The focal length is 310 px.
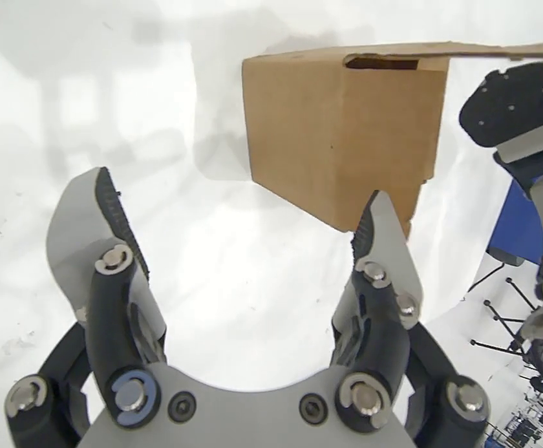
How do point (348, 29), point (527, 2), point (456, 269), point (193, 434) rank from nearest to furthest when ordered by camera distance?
point (193, 434) → point (348, 29) → point (527, 2) → point (456, 269)

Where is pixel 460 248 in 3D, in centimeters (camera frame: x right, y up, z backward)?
(28.9, -3.7, -49.5)

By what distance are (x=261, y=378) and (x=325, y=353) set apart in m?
0.092

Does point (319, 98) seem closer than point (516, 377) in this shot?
Yes

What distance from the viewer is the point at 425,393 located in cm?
7.9

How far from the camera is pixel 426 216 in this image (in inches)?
15.34

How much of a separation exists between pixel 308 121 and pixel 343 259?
0.665 ft

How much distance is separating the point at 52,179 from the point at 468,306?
11.938ft

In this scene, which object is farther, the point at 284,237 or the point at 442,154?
the point at 442,154

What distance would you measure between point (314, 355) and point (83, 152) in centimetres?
32.6

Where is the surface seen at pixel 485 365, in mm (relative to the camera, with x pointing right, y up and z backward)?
(2742, -1814, -4224)

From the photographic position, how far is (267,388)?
13.58 inches

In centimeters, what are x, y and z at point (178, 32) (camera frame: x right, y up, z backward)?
(-4.9, 10.2, -15.1)

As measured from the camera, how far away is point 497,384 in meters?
4.495

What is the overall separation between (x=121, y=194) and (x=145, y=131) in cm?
3.9

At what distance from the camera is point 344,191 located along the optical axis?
150 mm

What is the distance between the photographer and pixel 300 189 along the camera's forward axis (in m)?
0.172

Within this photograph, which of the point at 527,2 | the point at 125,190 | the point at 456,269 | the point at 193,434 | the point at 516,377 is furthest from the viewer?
the point at 516,377

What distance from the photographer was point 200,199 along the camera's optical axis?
202 mm

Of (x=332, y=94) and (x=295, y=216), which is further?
(x=295, y=216)

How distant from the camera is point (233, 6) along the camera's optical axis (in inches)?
6.34

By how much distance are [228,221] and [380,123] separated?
0.124 meters

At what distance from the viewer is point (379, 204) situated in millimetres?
116
